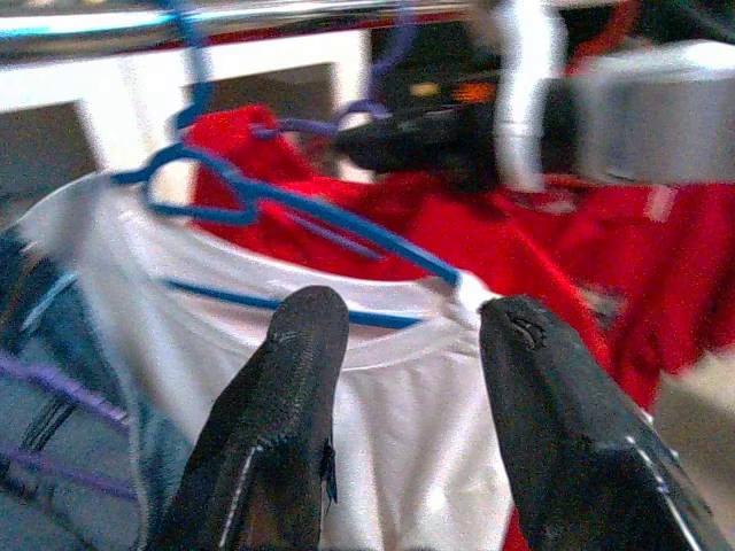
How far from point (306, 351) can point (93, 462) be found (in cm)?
17.3

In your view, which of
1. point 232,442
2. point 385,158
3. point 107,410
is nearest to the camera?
point 232,442

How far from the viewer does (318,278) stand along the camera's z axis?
0.798 feet

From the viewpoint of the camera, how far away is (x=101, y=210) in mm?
243

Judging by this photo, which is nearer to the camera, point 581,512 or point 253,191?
point 581,512

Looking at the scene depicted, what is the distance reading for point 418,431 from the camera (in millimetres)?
288

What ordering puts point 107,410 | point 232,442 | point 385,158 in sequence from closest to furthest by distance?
point 232,442
point 107,410
point 385,158

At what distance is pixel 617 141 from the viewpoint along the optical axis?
0.207 meters

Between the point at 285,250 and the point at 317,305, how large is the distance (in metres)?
0.196

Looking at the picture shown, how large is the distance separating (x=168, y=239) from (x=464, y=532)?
265mm

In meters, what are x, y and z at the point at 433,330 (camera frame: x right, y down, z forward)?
(0.031, 0.029, 0.240)

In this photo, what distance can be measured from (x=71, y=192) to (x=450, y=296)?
7.89 inches

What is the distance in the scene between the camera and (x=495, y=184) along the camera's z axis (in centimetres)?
25.3

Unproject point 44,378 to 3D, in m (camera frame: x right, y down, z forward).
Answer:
(-0.143, 0.045, 0.202)

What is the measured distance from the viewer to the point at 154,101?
59.5 cm

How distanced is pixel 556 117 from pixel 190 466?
21.6 cm

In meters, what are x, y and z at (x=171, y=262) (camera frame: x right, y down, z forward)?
(-0.110, -0.006, 0.255)

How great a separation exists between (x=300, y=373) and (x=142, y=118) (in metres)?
0.634

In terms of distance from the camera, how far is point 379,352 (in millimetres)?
258

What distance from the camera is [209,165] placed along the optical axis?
22.7 cm

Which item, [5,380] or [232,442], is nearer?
[232,442]

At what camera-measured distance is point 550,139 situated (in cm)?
22.3
